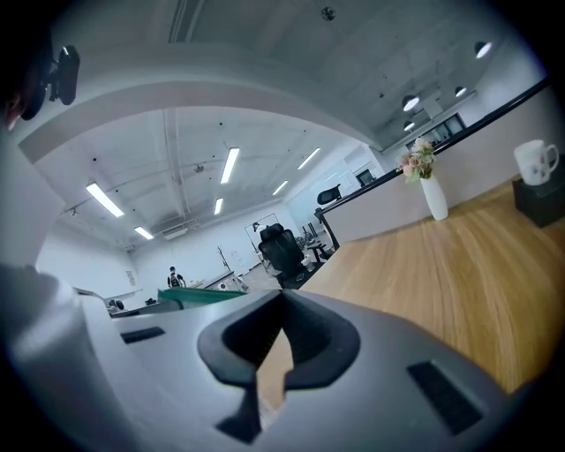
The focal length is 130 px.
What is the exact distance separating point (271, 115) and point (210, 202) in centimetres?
415.6

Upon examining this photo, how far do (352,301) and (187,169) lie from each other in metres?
4.11

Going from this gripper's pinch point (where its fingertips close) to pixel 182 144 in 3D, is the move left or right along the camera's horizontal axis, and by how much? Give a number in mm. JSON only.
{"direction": "left", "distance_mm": 2142}

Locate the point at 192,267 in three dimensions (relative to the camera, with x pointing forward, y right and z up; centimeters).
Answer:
(450.0, -352.1, -176.7)

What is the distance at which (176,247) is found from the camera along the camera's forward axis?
4.41 m

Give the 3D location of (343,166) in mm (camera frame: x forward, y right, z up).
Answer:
(4668, 2401, 2181)

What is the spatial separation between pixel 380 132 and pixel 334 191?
549.7 centimetres

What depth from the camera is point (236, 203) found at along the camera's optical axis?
5728 millimetres

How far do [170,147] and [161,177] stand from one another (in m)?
0.95

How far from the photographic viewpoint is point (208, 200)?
5.01m

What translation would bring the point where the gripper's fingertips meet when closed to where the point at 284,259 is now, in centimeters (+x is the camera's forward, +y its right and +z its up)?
(156.2, 3.9, -43.4)

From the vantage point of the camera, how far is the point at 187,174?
3110 millimetres

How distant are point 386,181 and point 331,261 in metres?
0.49

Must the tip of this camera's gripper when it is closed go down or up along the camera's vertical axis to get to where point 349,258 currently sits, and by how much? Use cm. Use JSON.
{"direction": "down", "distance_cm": 11.8}

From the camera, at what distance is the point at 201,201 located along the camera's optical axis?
475.6 cm

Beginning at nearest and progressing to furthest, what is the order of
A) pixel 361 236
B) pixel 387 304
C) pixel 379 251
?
pixel 387 304 < pixel 379 251 < pixel 361 236

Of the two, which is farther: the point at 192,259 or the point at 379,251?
the point at 192,259

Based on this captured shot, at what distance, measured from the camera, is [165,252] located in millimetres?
4150

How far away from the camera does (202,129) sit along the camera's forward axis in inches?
87.02

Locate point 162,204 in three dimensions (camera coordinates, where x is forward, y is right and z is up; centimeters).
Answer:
(327.4, -370.5, 55.7)

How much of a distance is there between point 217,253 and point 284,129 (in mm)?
5193

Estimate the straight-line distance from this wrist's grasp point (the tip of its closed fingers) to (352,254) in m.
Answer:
0.61

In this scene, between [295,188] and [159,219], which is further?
[295,188]

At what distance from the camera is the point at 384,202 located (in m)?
0.56

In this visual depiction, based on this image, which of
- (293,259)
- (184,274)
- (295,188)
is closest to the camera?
(293,259)

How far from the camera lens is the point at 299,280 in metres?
1.36

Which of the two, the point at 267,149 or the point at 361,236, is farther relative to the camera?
the point at 267,149
